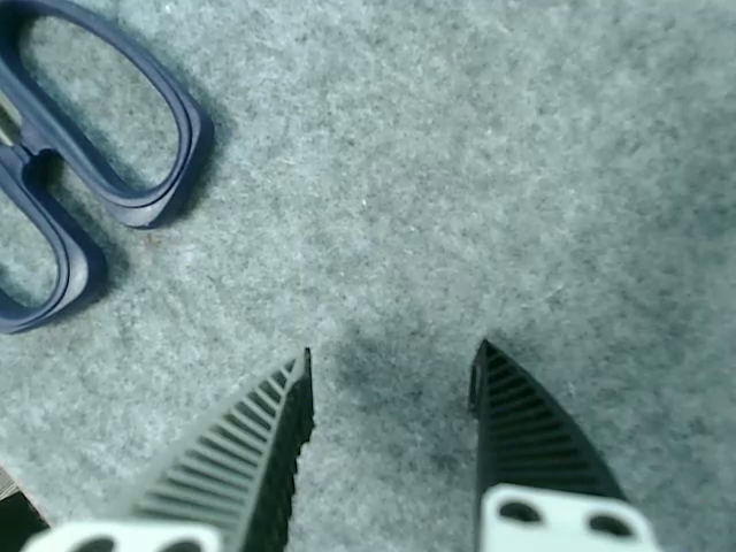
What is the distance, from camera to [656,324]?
0.116 m

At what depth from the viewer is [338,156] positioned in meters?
0.121

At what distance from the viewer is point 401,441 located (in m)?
0.125

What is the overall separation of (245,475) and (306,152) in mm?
72

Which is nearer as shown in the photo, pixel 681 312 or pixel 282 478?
pixel 282 478

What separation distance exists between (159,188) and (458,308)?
7.3 centimetres

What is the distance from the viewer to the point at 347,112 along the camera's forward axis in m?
0.119

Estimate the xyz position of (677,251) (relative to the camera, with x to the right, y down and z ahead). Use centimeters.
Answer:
(6.8, -0.6, 11.4)

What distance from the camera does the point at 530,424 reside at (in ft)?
0.304

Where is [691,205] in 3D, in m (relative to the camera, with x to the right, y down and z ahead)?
(0.070, -0.016, 0.112)

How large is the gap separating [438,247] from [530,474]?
54mm

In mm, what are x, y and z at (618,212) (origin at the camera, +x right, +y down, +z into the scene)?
(55, -15, 114)

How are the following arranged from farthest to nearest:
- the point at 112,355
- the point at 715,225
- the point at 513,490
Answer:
the point at 112,355 > the point at 715,225 > the point at 513,490

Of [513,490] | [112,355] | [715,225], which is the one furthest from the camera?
[112,355]

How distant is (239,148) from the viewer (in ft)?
0.404

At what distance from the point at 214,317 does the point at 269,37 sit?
0.067 meters

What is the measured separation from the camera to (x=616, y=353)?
117 millimetres

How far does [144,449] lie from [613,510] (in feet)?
0.362

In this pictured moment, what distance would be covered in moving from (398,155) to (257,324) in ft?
0.173

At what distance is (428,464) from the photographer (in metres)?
0.125

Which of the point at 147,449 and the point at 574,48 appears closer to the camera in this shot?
the point at 574,48

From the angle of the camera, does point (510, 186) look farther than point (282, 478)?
Yes

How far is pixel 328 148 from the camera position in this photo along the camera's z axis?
0.121m
